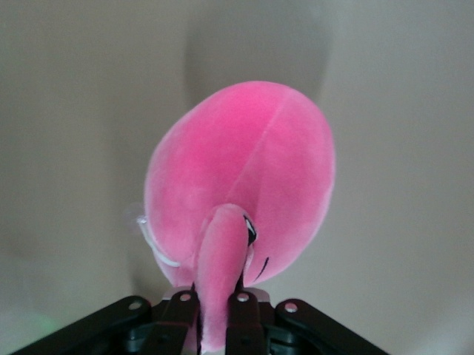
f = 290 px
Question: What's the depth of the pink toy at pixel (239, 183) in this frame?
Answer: 17.2cm from the camera.

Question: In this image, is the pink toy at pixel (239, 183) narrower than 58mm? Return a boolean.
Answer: False

